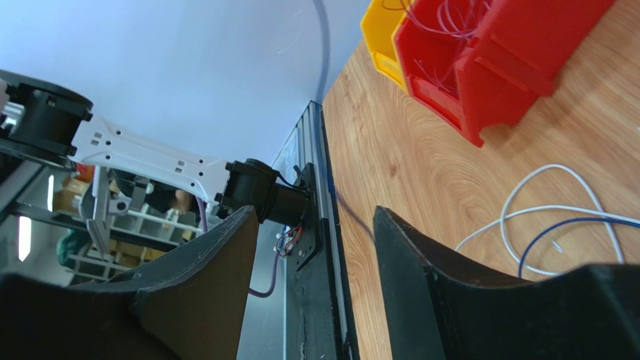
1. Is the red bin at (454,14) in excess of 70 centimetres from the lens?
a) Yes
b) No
b
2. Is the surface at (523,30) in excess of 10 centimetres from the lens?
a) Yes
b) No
a
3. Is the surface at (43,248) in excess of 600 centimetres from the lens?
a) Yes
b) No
b
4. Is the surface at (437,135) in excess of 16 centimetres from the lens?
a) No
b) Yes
b
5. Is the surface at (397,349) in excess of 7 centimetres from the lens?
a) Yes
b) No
a
